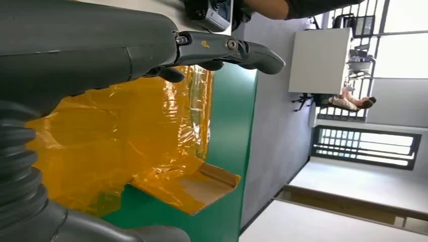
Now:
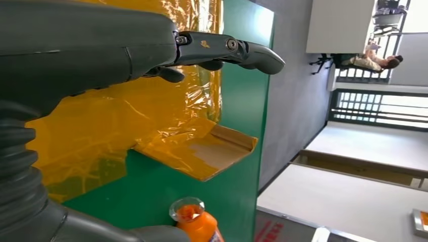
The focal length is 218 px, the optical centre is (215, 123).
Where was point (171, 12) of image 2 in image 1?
hidden
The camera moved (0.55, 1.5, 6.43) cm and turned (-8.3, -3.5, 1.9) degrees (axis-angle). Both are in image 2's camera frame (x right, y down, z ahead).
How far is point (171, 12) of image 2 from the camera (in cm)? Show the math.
Match in image 1: hidden, so can't triangulate
Estimated depth ≈ 37.3 cm
